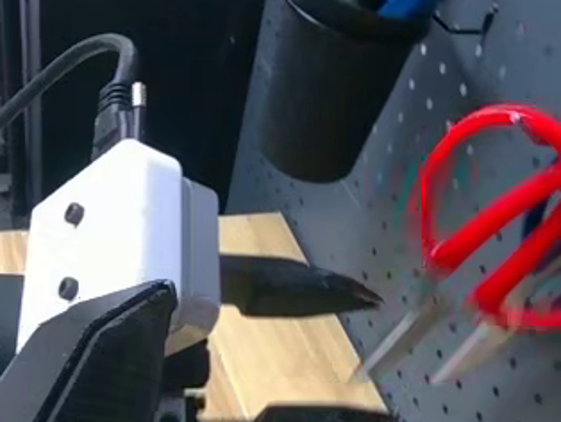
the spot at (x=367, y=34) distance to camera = 13.8 inches
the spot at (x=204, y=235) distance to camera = 7.6 inches
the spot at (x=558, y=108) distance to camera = 12.5 inches
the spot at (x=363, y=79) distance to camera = 14.6 inches
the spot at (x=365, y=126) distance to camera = 15.7 inches
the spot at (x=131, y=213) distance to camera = 7.0 inches
